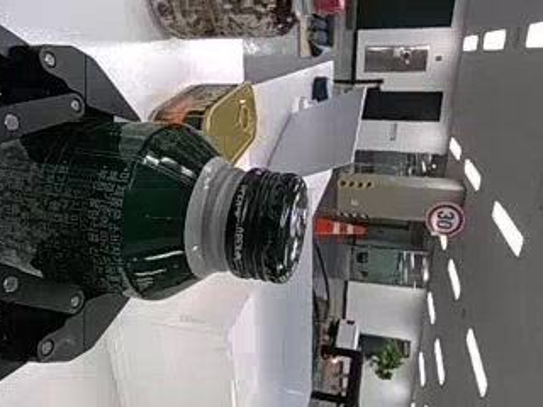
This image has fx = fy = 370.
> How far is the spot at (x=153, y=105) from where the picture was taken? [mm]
283 millimeters from the camera.
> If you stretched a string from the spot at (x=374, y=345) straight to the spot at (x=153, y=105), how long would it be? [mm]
They're about 11229 millimeters apart.
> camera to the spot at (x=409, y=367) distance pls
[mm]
The depth is 10046 millimeters.
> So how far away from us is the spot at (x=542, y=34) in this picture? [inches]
Somewhere near 165 inches.
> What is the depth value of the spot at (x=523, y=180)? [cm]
Somewhere near 448 centimeters.
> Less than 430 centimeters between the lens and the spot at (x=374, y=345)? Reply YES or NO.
NO.
